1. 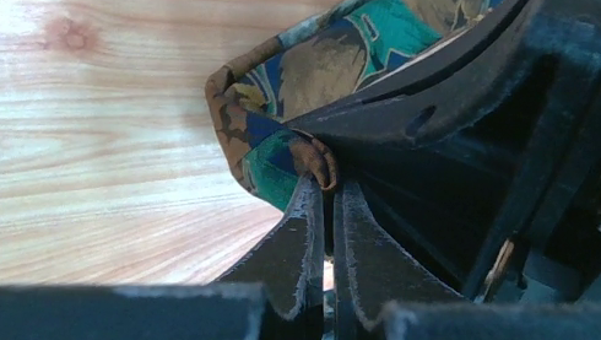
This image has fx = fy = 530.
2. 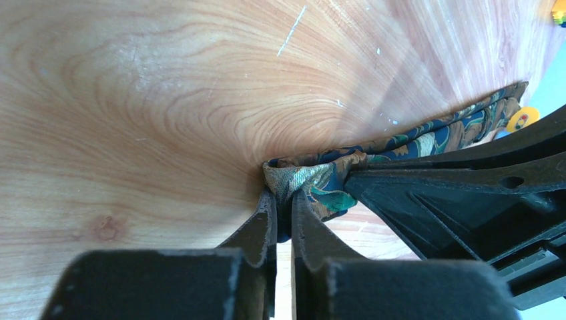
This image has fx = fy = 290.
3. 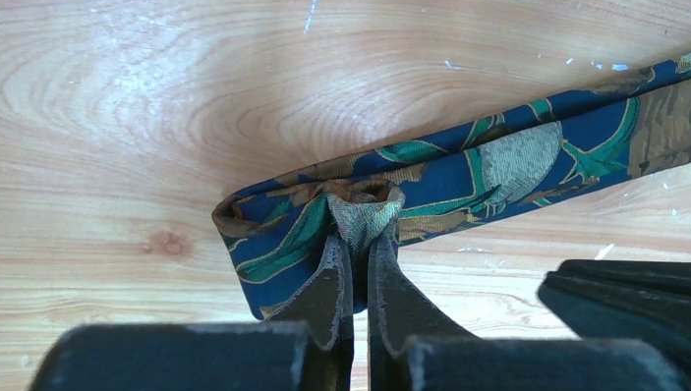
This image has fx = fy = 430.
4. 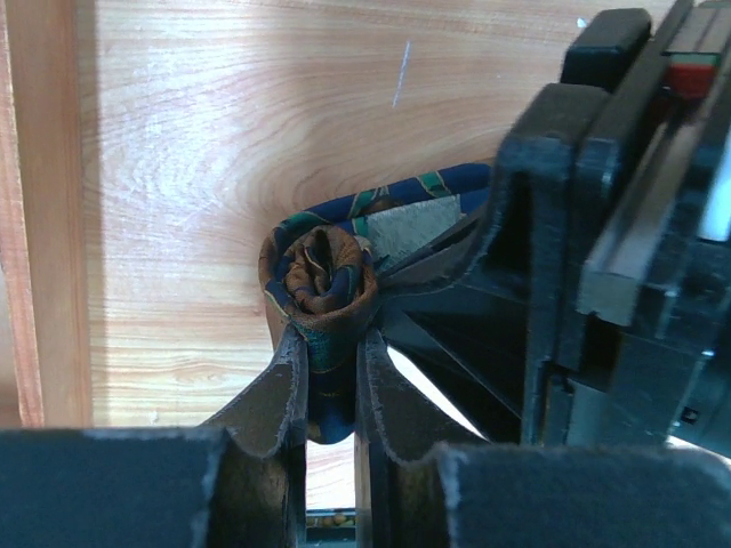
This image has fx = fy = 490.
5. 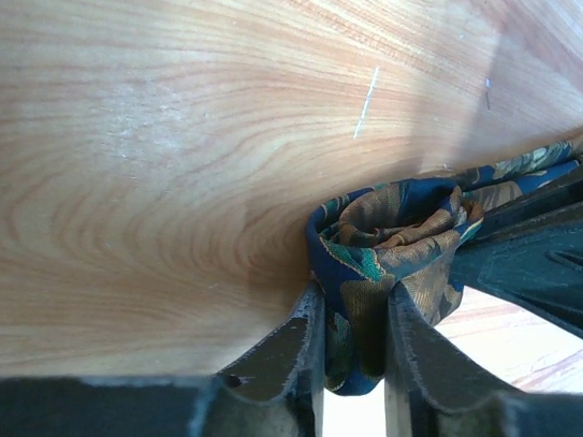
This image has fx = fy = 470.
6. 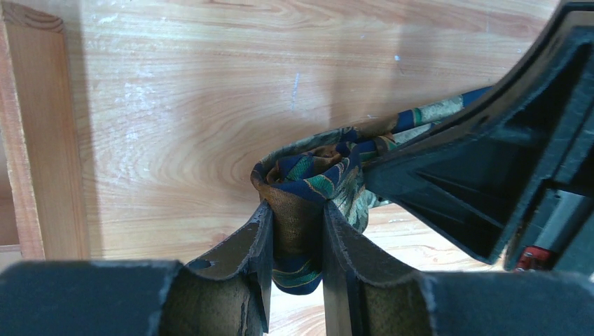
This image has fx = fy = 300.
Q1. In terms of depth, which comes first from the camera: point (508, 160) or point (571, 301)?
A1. point (571, 301)

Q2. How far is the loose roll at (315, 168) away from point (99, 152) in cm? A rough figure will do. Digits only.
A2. 11

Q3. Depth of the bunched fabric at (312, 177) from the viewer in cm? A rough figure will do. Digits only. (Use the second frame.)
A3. 14

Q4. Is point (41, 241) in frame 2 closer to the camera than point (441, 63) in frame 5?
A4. Yep.

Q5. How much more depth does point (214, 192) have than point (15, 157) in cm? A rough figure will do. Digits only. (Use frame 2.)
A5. 5

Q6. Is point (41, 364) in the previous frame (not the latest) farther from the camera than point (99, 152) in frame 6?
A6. Nope.

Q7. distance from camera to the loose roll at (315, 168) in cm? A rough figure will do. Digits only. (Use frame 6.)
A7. 14

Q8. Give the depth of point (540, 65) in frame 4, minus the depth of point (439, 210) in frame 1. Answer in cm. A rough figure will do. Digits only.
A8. 7

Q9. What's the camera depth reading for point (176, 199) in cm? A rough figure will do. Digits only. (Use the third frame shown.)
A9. 16

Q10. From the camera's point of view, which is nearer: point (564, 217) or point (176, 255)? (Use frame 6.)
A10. point (564, 217)

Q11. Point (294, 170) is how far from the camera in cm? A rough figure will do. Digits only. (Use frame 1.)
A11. 15

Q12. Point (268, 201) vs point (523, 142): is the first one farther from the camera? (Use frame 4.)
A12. Yep.

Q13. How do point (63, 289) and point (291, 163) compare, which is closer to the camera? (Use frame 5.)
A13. point (63, 289)

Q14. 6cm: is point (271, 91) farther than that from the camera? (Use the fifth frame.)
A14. Yep.

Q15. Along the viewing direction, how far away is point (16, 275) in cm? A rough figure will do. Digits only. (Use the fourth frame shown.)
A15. 14

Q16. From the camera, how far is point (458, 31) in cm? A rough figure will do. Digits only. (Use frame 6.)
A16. 20

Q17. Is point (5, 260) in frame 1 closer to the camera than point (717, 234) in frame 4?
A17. Nope.

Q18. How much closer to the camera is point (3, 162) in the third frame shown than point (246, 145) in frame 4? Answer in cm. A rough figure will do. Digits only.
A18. 4

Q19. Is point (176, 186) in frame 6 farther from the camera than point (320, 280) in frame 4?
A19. Yep.

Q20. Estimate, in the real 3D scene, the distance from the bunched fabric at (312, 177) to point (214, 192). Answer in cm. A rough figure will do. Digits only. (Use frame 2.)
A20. 5

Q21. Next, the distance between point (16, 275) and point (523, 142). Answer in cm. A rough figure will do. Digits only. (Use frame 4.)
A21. 14

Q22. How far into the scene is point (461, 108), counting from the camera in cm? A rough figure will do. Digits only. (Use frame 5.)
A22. 18

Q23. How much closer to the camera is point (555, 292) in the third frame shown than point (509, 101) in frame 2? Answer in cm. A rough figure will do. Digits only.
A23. 31

